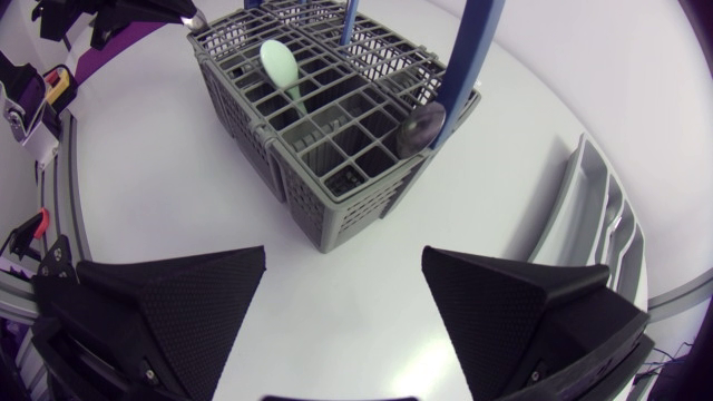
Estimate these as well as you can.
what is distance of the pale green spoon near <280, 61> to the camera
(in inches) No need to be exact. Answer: Approx. 5 inches
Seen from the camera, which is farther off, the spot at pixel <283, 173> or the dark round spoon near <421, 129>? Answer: The spot at pixel <283, 173>
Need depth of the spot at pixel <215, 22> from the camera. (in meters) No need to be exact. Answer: Approx. 0.18 meters
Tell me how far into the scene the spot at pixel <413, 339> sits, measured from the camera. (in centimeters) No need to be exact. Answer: Approx. 19 centimeters
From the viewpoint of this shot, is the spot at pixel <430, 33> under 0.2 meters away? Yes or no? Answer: No
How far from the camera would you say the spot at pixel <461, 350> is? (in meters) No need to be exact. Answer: Approx. 0.07 meters
